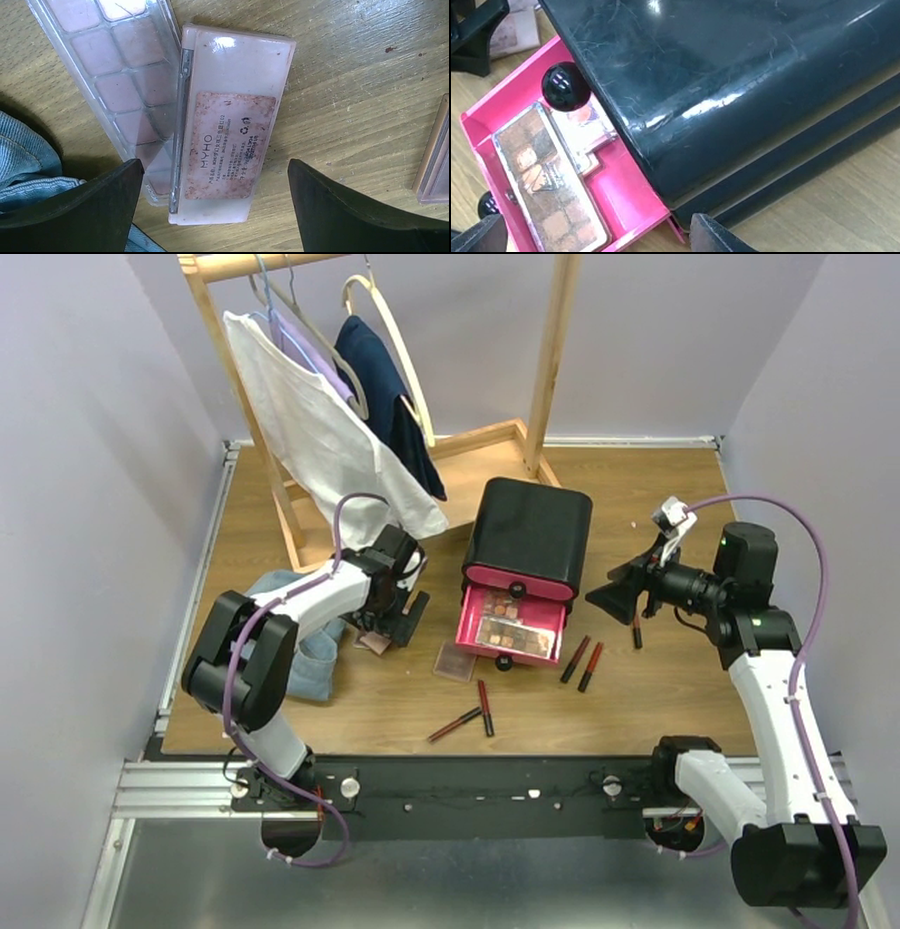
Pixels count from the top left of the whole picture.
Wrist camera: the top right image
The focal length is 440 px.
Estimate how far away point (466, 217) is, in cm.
43.8
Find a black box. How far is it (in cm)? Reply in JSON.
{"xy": [757, 31], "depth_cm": 20.5}
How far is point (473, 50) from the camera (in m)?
0.429
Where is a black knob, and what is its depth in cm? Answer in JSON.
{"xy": [564, 83], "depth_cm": 25.7}
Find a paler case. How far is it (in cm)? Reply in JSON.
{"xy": [583, 131], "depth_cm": 33.0}
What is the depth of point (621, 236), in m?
0.305
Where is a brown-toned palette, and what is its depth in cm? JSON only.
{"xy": [550, 193], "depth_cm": 31.9}
